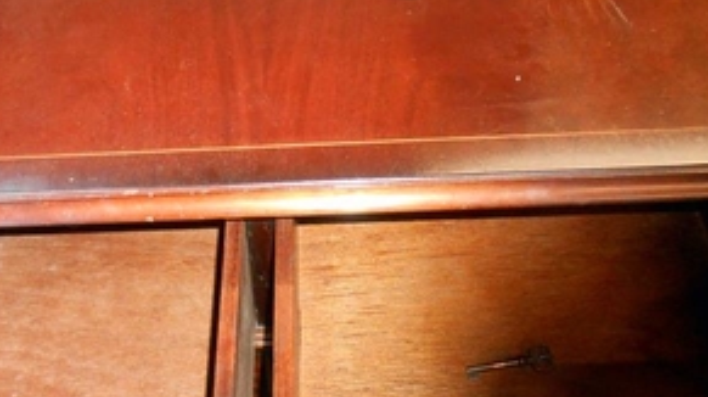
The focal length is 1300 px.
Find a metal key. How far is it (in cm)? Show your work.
Pixel: (519, 361)
Opposite edges: (465, 371), (551, 354)
Size in the image = sqrt((551 - 465)^2 + (371 - 354)^2) = 88 px
True size: about 5.9 cm
Depth = focal length * true size / size in the image = 1300 * 5.9 / 88 = 87.2 cm
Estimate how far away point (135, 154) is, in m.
0.78
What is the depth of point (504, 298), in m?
0.93
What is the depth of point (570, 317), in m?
0.92
